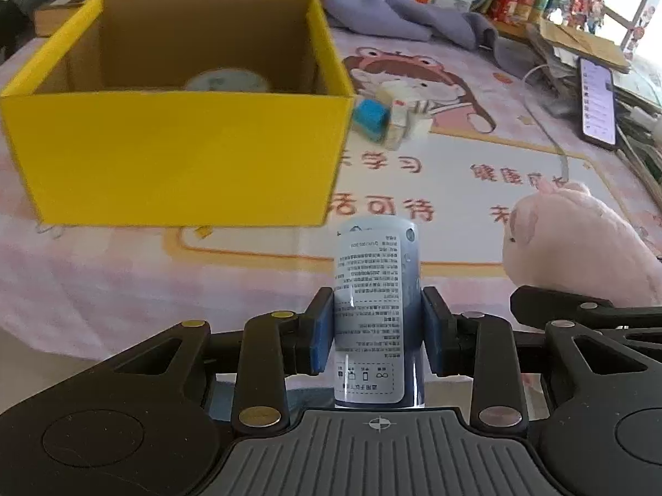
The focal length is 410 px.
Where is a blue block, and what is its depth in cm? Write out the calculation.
Location: (372, 116)
Edge pixels: (365, 136), (376, 100)
Size in the image = √((376 - 365)² + (136 - 100)²) = 38 px
True size ≈ 4.1 cm
Distance from the camera = focal length · true size / size in the image = 410 · 4.1 / 38 = 44.2 cm
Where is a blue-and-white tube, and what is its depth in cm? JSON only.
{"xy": [378, 308], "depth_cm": 12.8}
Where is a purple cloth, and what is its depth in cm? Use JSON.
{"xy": [397, 11], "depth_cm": 64.9}
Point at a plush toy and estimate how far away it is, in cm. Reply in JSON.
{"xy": [578, 247], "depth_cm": 17.3}
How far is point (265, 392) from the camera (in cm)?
6.6
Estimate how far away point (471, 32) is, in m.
0.698
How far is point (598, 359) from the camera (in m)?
0.078
